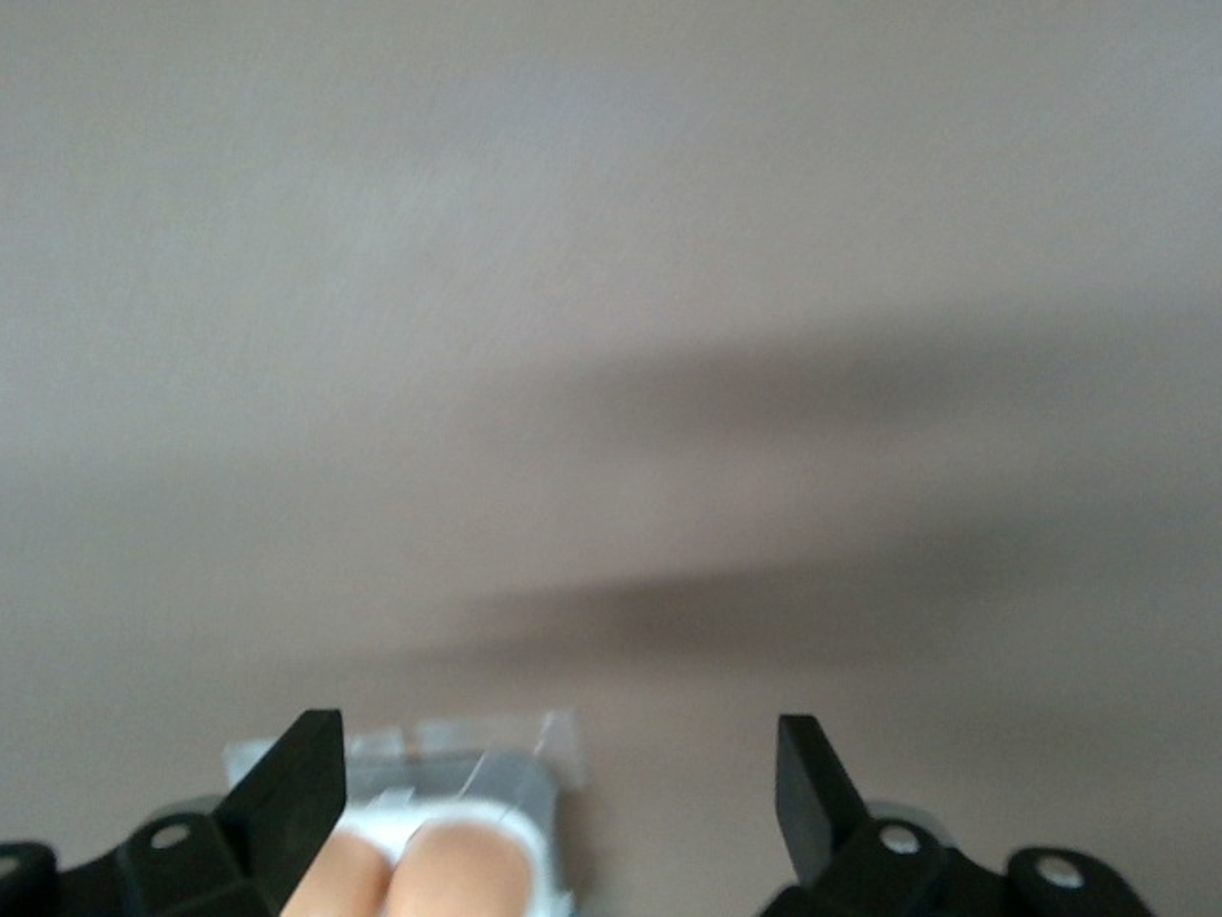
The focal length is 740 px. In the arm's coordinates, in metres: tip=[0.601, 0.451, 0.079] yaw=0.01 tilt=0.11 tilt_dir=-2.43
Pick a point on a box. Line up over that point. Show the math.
Box: pixel (480, 767)
Where the gripper would land: (601, 595)
Error right in the image ≈ -0.043 m
Error up in the image ≈ -0.062 m
Image right, in the arm's axes = (cos(yaw), sin(yaw)) = (cos(0.01), sin(0.01)) = (1.000, 0.010)
Image up, in the arm's axes = (-sin(yaw), cos(yaw)) = (-0.010, 1.000)
Move = error right · image right + error up · image up = -0.043 · (1.000, 0.010) + (-0.062) · (-0.010, 1.000) = (-0.042, -0.062) m
Target = tip + move = (0.601, 0.451) + (-0.042, -0.062) = (0.559, 0.389) m
Distance to move = √((-0.042)² + (-0.062)²) = 0.075 m
Lined up already (within 0.02 m)? 0.075 ≥ 0.02, so no
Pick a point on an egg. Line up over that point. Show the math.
Egg: pixel (463, 870)
Where the gripper would land: (601, 595)
Error right in the image ≈ -0.038 m
Error up in the image ≈ -0.070 m
Image right, in the arm's axes = (cos(yaw), sin(yaw)) = (cos(0.01), sin(0.01)) = (1.000, 0.010)
Image up, in the arm's axes = (-sin(yaw), cos(yaw)) = (-0.010, 1.000)
Move = error right · image right + error up · image up = -0.038 · (1.000, 0.010) + (-0.070) · (-0.010, 1.000) = (-0.037, -0.070) m
Target = tip + move = (0.601, 0.451) + (-0.037, -0.070) = (0.564, 0.381) m
Distance to move = √((-0.037)² + (-0.070)²) = 0.079 m
Lined up already (within 0.02 m)? 0.079 ≥ 0.02, so no
